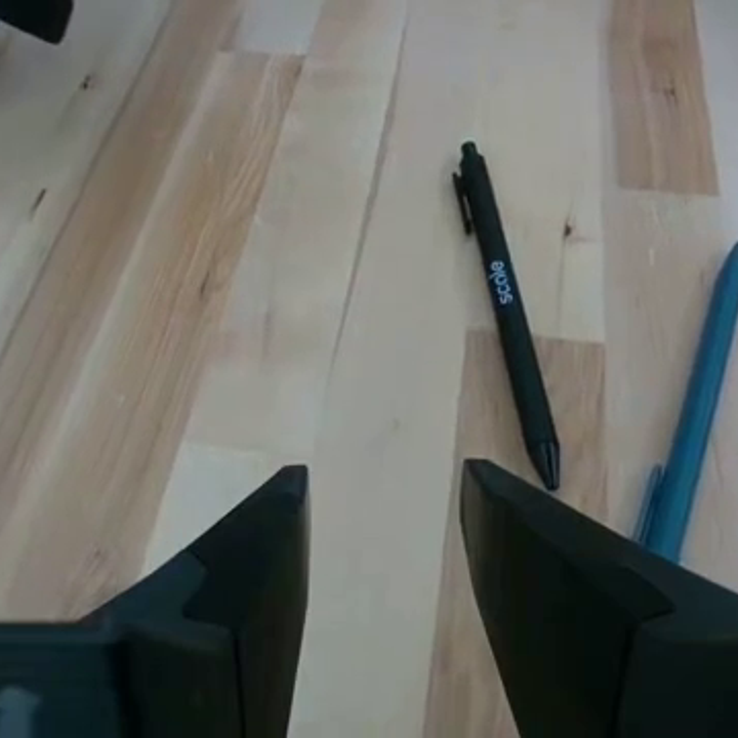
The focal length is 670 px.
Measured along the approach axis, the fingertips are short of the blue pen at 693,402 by 96 millimeters.
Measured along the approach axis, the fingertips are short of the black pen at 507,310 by 125 millimeters.
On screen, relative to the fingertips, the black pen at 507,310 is higher.
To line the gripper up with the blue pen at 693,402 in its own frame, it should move 107 millimeters to the right and 24 millimeters down.
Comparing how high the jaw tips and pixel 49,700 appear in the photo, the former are higher.
